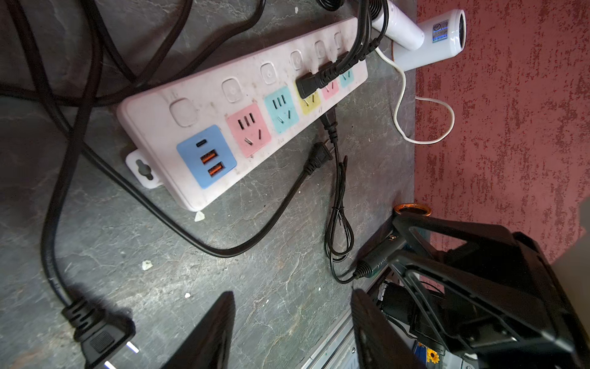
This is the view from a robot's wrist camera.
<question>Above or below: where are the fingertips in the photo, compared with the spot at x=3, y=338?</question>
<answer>Above</answer>
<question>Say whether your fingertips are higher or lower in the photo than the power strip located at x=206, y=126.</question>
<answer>Lower</answer>
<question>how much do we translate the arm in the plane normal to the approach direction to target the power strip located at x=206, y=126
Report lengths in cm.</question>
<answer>Left by 6.3 cm; up by 5.5 cm</answer>
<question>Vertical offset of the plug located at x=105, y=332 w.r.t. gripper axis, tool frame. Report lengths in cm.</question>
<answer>Down by 4.9 cm</answer>
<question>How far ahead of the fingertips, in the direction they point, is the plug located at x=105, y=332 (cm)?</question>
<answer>~1.4 cm</answer>
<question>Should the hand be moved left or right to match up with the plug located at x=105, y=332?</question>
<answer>Left</answer>
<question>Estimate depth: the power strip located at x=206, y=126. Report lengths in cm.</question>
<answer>~15.0 cm</answer>
